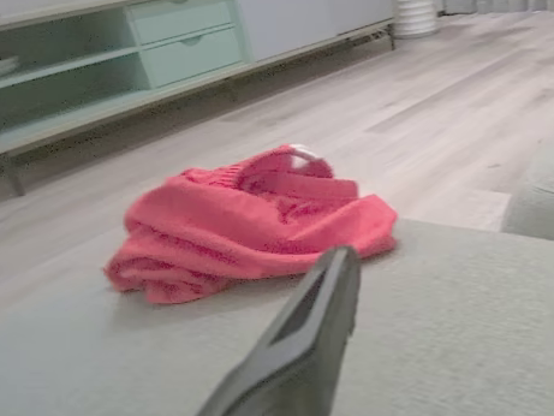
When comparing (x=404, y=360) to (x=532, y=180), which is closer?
(x=404, y=360)

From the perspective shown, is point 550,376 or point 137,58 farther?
point 137,58

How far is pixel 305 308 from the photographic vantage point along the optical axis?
9.9 centimetres

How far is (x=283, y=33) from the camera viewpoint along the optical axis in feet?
8.82

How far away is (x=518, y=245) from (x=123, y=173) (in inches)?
72.14

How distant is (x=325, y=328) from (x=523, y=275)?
0.28m

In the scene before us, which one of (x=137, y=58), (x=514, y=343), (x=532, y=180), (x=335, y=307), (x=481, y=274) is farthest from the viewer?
(x=137, y=58)

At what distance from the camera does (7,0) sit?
2.38 m

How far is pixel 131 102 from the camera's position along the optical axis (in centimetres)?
230.4

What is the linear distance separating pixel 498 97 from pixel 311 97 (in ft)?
2.71

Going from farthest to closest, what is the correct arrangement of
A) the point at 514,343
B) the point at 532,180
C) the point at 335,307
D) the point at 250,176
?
the point at 532,180, the point at 250,176, the point at 514,343, the point at 335,307

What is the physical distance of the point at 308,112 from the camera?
235.9 centimetres

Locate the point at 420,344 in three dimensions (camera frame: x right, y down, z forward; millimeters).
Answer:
(72, 71, 301)

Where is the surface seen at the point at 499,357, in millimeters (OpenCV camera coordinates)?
(104, 73, 270)

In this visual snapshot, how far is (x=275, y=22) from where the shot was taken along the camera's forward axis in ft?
8.70

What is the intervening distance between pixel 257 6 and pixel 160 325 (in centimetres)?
235.3

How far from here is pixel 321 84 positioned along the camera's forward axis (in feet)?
9.07

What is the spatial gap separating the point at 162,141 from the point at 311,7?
956 millimetres

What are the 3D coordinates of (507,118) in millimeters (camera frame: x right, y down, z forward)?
(702, -286, 1757)

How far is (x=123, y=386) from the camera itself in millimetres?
352

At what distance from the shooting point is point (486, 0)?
3841mm

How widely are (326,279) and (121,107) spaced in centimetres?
226.5
